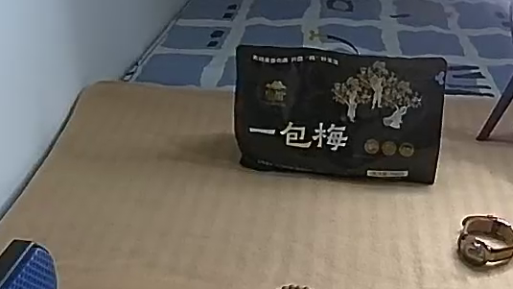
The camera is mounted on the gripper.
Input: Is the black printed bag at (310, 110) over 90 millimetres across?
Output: yes
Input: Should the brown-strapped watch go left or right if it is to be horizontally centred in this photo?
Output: left
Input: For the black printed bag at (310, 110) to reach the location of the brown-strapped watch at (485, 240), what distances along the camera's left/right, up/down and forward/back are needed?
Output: right: 176 millimetres, down: 128 millimetres and back: 93 millimetres
